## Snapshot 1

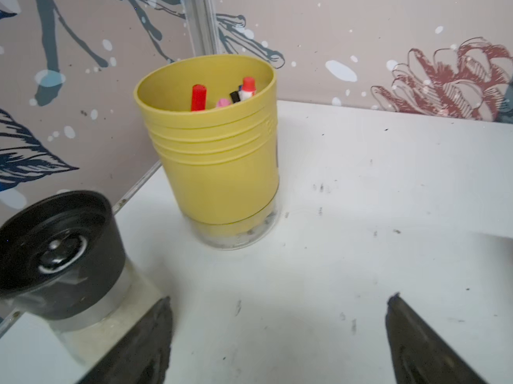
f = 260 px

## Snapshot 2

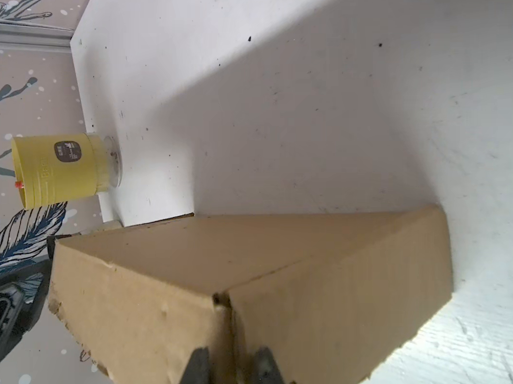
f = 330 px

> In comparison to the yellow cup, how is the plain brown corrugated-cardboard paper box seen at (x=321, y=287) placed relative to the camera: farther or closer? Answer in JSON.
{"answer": "closer"}
